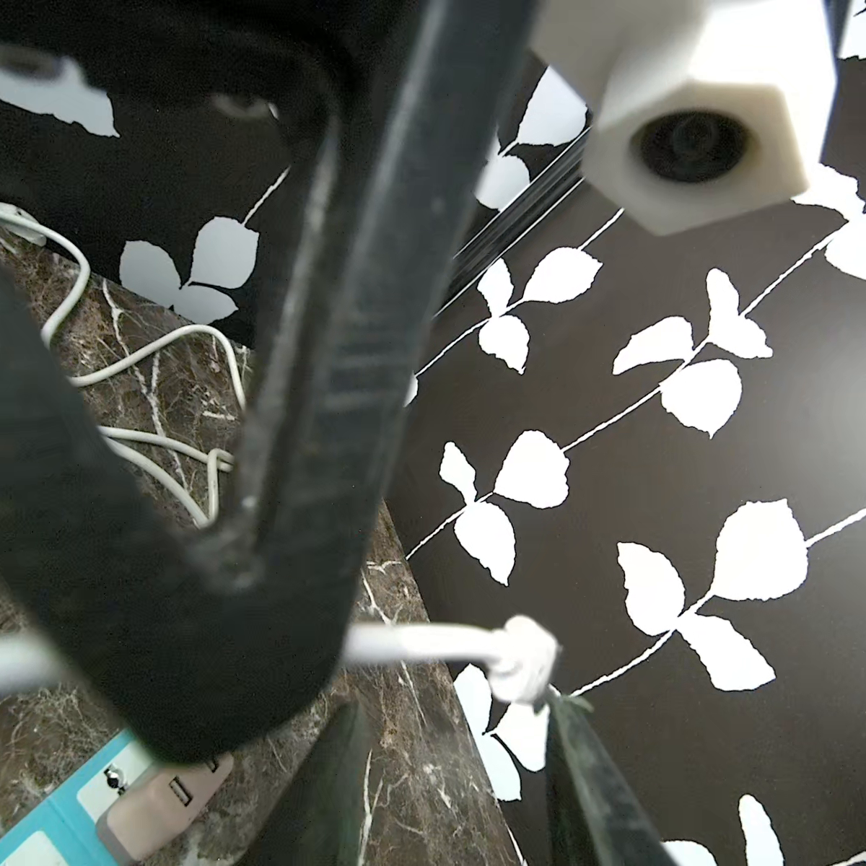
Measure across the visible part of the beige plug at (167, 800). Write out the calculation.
Actual size ≈ 2.8 cm
Edges: (147, 772), (187, 827)
Size in the image = √((187 − 147)² + (827 − 772)²) = 68 px
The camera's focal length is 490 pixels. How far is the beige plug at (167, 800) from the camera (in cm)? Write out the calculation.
Depth = focal length × actual size / size in the image = 490 × 2.8 / 68 = 20.2 cm
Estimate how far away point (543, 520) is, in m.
0.595
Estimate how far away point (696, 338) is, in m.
0.551
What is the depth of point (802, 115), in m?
0.077
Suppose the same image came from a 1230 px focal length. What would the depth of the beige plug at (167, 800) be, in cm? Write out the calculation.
Depth = focal length × actual size / size in the image = 1230 × 2.8 / 68 = 50.6 cm
